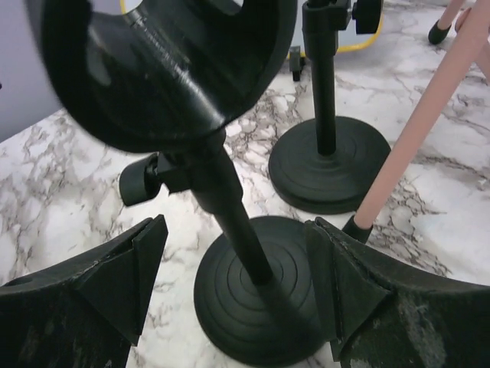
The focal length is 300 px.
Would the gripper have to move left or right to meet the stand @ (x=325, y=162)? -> Right, judging by the image.
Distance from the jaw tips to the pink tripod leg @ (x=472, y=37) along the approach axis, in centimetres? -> Close to 6.2 cm.
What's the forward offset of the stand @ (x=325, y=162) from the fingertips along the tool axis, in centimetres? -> 10.5 cm forward.
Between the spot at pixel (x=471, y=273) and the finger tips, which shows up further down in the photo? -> The spot at pixel (x=471, y=273) is further down in the photo.
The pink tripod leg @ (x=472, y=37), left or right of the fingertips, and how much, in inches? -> I'd say 4.4 in right.
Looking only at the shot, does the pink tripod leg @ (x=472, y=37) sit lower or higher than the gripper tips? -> In the shot, the pink tripod leg @ (x=472, y=37) appears higher than the gripper tips.
